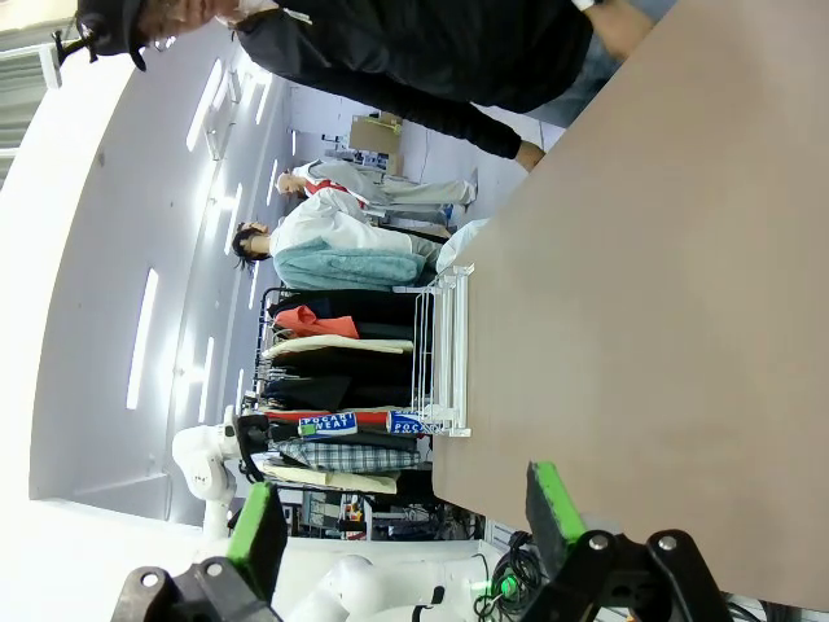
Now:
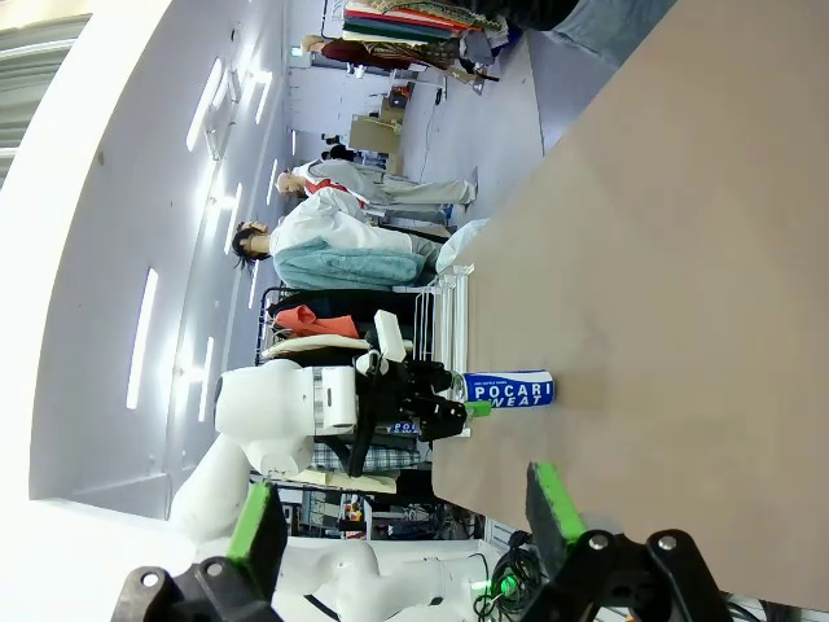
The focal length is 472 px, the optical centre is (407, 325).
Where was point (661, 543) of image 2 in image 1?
on the gripper
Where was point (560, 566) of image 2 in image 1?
on the gripper
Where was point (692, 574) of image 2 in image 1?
on the gripper
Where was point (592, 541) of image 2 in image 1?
on the gripper
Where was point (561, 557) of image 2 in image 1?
on the gripper
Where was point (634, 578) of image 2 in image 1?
on the gripper
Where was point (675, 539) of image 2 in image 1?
on the gripper
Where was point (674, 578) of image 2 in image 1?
on the gripper
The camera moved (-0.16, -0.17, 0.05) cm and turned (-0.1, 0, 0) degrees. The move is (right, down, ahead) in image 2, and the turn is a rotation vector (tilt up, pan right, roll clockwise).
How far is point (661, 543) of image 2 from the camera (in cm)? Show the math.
Same point in image 1: it moves with the camera, so can't triangulate
Depth ≈ 8.7 cm
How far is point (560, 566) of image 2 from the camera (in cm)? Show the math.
Same point in image 1: it moves with the camera, so can't triangulate
Depth ≈ 9.5 cm
